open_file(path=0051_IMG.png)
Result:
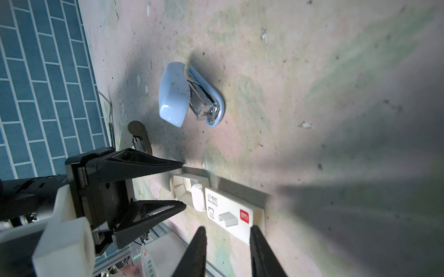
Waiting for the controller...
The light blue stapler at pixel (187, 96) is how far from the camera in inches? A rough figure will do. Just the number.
4
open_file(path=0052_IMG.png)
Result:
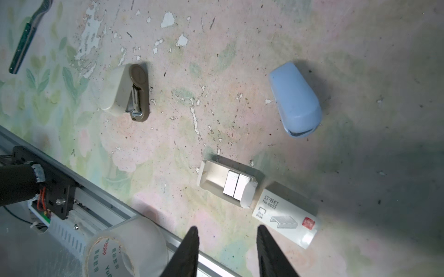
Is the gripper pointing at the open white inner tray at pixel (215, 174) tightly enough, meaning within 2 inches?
yes
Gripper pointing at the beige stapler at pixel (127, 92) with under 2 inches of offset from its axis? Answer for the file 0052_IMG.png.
no
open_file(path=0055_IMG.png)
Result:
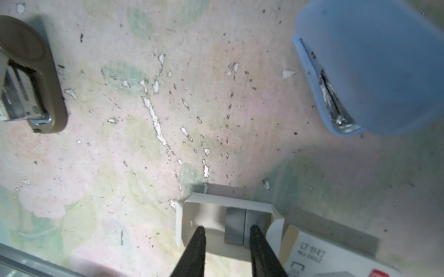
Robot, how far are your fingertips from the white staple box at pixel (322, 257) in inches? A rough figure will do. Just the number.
2
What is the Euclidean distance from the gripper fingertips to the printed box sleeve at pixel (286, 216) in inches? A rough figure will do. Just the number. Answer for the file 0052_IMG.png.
3
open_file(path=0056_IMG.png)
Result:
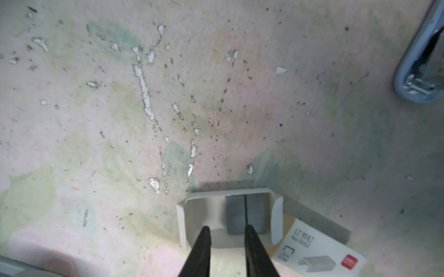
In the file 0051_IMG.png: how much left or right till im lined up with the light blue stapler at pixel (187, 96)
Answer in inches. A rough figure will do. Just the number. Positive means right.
-1
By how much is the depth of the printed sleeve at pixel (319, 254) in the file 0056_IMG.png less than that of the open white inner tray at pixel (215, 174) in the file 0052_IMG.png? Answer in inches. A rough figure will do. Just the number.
3
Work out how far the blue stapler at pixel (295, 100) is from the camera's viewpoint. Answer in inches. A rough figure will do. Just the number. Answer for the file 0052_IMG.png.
5
